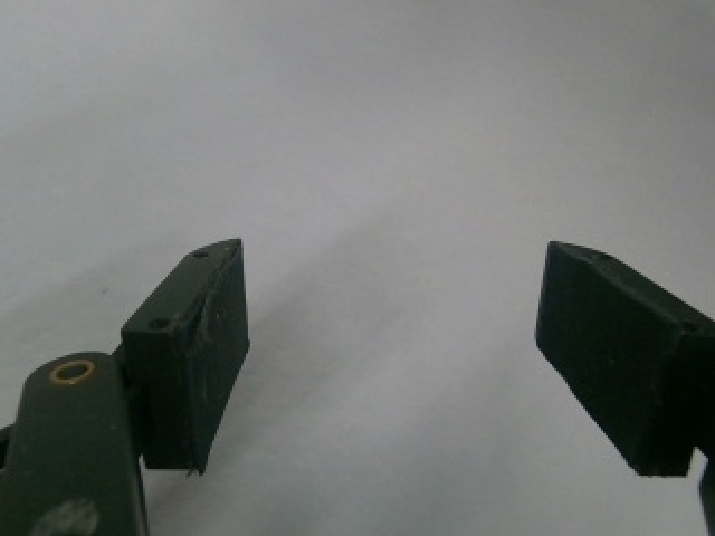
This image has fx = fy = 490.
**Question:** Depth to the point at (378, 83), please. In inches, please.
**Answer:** 7.2in

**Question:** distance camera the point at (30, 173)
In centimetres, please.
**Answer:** 12.9cm

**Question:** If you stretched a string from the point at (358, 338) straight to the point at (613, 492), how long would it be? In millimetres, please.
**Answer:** 91mm

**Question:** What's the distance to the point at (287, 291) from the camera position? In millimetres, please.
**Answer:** 140mm

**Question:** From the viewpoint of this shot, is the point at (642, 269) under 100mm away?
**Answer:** No

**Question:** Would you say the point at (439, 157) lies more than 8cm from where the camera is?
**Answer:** Yes

